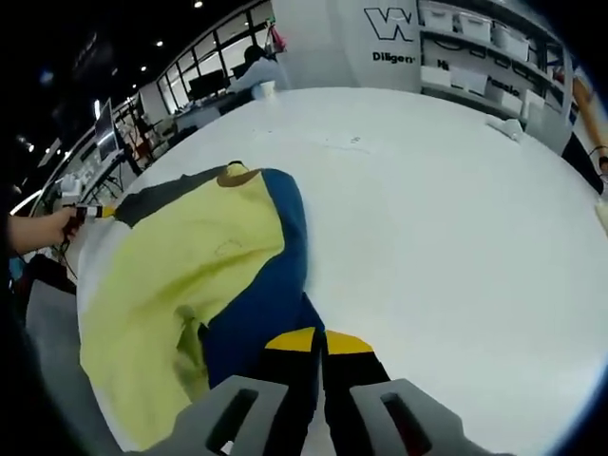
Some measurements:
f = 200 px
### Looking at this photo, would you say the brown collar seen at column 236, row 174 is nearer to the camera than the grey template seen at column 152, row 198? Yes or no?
yes

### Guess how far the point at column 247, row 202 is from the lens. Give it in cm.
21.3 cm, roughly.

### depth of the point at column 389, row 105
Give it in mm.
441 mm, roughly.

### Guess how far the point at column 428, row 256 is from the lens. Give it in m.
The depth is 0.154 m.

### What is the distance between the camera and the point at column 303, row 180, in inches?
Close to 9.8 in.

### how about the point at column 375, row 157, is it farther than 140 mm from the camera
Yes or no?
yes

